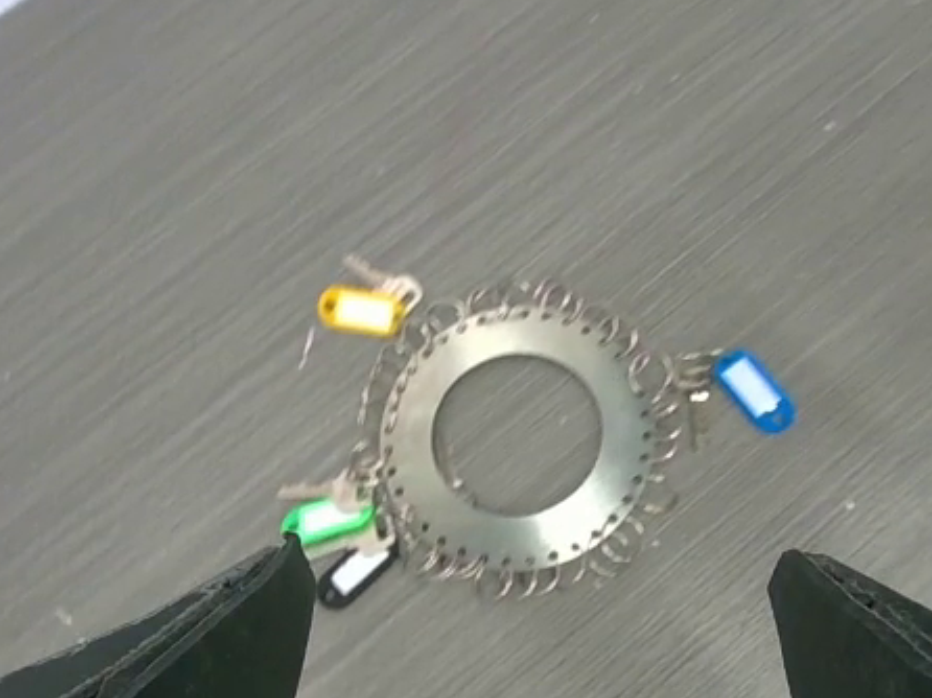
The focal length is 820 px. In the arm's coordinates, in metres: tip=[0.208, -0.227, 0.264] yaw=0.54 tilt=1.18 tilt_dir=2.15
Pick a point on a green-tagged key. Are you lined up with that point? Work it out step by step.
Green-tagged key: pixel (320, 521)
Going straight down, the gripper lands at: (605, 665)
Offset right in the picture ~ -0.142 m
Offset up in the picture ~ 0.072 m
Picture right, in the arm's axes = (cos(yaw), sin(yaw)) = (cos(0.54), sin(0.54)) = (0.858, 0.514)
Picture up, in the arm's axes = (-sin(yaw), cos(yaw)) = (-0.514, 0.858)
Move = offset right * picture right + offset up * picture up = -0.142 * (0.858, 0.514) + 0.072 * (-0.514, 0.858) = (-0.159, -0.011) m
Target = tip + move = (0.208, -0.227) + (-0.159, -0.011) = (0.049, -0.238) m
Distance to move = sqrt((-0.159)**2 + (-0.011)**2) = 0.159 m
Lined up (within 0.02 m)? 0.159 >= 0.02, so no
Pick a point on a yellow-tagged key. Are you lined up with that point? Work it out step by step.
Yellow-tagged key: pixel (347, 310)
Going straight down, the gripper lands at: (605, 665)
Offset right in the picture ~ -0.134 m
Offset up in the picture ~ 0.187 m
Picture right, in the arm's axes = (cos(yaw), sin(yaw)) = (cos(0.54), sin(0.54)) = (0.858, 0.514)
Picture up, in the arm's axes = (-sin(yaw), cos(yaw)) = (-0.514, 0.858)
Move = offset right * picture right + offset up * picture up = -0.134 * (0.858, 0.514) + 0.187 * (-0.514, 0.858) = (-0.211, 0.092) m
Target = tip + move = (0.208, -0.227) + (-0.211, 0.092) = (-0.003, -0.135) m
Distance to move = sqrt((-0.211)**2 + 0.092**2) = 0.230 m
Lined up (within 0.02 m)? 0.230 >= 0.02, so no
